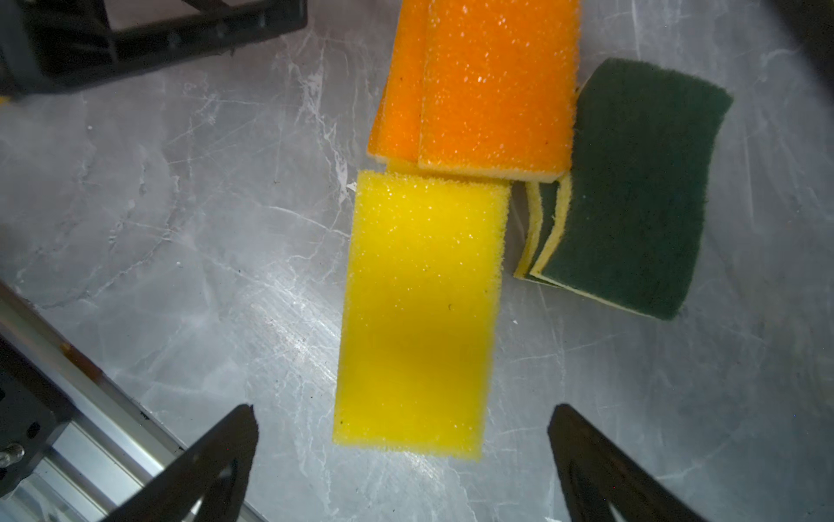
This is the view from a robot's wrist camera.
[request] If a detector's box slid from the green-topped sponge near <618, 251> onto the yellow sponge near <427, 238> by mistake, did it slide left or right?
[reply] left
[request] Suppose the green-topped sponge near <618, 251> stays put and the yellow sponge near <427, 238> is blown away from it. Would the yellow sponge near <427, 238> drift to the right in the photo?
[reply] no
